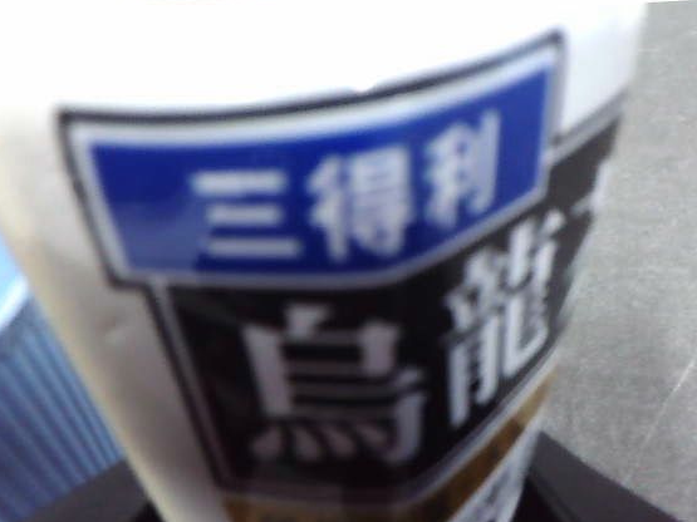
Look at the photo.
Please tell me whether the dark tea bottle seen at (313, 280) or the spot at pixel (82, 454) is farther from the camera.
the spot at pixel (82, 454)
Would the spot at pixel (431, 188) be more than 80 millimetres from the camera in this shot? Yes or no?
no
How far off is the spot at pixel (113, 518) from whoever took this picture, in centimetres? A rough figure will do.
about 7 centimetres
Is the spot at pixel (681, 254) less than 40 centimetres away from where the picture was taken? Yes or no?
yes
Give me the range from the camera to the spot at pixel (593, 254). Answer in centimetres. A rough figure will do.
about 26 centimetres
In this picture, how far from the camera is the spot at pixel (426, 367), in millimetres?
about 52 millimetres
